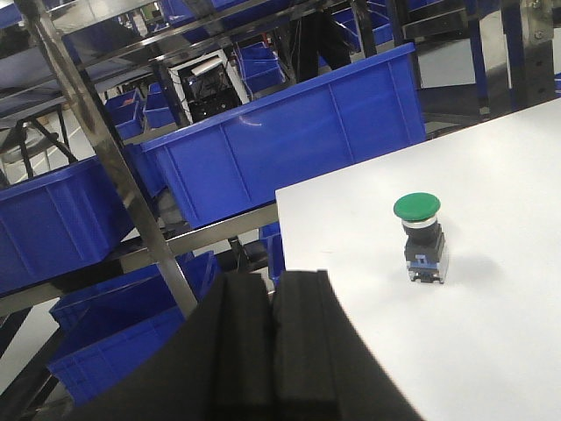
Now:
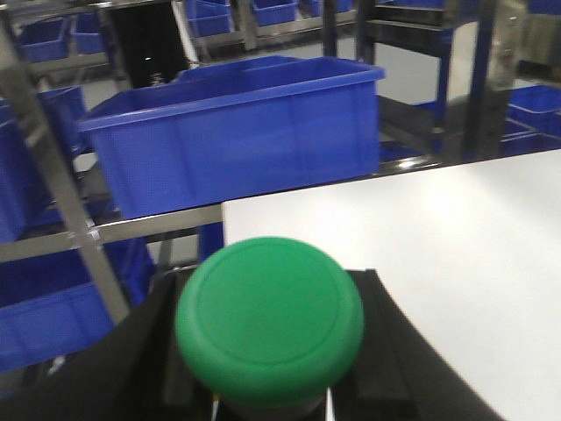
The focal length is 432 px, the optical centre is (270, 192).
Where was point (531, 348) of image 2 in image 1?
out of view
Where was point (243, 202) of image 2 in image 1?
[292, 187]
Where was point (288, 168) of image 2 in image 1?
[336, 156]
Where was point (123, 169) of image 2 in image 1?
[185, 181]
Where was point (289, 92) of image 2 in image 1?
[323, 81]
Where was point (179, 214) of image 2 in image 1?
[240, 218]
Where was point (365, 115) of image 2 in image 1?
[403, 90]
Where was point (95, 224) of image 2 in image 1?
[168, 238]
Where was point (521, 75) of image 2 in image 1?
[558, 24]
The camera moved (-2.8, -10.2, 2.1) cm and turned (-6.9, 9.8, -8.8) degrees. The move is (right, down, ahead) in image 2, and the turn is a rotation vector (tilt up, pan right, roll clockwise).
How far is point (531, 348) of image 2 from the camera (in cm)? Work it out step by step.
In image 1: out of view, so can't triangulate
Estimated depth ≈ 37.9 cm
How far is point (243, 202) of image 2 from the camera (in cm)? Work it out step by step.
In image 1: (292, 187)
Lens distortion: small
With the camera's turn undone = (292, 187) rotated by (6.9, -9.8, 8.8) degrees = (222, 132)
Disparity in y = 132 − 202 = -70 px
Pixels from centre = 132 − 192 = -60 px
Depth = (focal length × move down − pixels from centre × move ahead) / disparity = (432 × (-10.2) − (-60) × 2.1) / (-70) = (-4406.4 − (-126)) / (-70) = -4280.4 / (-70) = 61.1 cm
